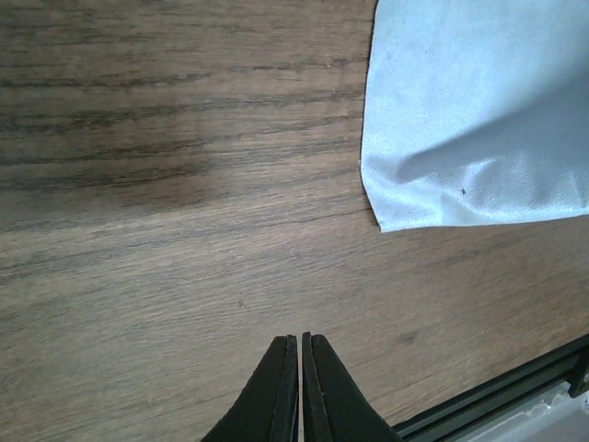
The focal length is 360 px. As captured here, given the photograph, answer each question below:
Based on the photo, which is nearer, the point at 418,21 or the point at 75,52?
the point at 75,52

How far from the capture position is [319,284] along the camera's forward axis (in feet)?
0.532

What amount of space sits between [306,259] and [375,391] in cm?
12.3

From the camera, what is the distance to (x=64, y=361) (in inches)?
4.99

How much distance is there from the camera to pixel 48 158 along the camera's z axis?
98 mm

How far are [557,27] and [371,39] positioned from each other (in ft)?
0.312

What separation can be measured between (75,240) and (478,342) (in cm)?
25.4

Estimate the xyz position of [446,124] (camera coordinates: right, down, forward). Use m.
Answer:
(0.063, -0.042, 0.152)

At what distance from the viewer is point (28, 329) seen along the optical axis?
116mm

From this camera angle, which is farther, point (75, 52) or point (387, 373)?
point (387, 373)

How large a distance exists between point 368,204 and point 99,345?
0.385ft

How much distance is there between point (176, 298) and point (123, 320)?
19mm

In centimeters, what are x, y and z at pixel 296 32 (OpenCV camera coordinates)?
(0.0, -5.9, 11.1)

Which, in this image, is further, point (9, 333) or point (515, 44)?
point (515, 44)

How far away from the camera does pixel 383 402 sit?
234 mm

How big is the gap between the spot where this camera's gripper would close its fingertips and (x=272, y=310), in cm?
6.4

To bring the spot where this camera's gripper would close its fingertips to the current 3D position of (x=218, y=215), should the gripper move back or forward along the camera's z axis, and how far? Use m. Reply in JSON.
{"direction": "forward", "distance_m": 0.032}

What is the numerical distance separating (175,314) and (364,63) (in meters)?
0.115

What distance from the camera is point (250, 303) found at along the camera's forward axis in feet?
0.494

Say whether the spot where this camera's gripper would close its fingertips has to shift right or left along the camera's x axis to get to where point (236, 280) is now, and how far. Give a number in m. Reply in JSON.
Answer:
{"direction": "left", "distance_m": 0.025}

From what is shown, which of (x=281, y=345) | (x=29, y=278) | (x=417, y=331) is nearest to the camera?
(x=281, y=345)

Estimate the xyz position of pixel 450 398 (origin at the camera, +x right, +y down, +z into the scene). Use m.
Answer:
(0.118, 0.134, 0.276)

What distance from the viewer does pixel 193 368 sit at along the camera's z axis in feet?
0.503

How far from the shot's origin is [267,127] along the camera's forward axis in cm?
12.0

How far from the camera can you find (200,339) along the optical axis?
148mm

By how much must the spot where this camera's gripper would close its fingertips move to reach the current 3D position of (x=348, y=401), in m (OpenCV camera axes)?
(0.008, -0.006, -0.036)

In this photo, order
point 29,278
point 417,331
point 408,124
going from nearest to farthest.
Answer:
1. point 29,278
2. point 408,124
3. point 417,331
